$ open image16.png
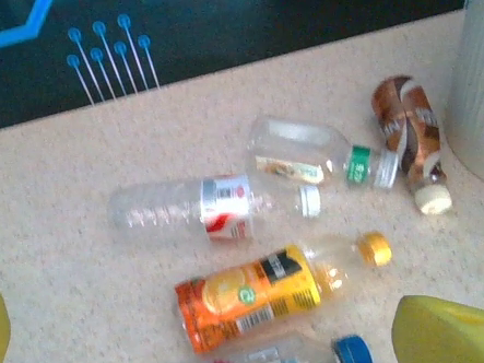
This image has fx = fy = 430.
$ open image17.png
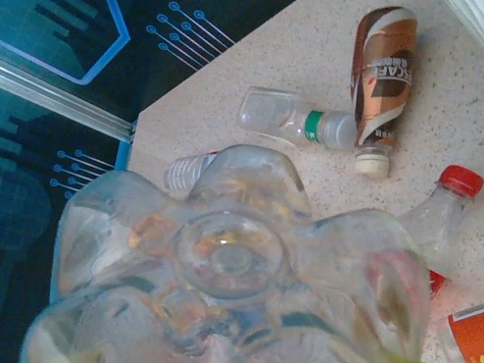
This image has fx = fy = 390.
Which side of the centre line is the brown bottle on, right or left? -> right
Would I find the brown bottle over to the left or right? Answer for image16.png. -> right
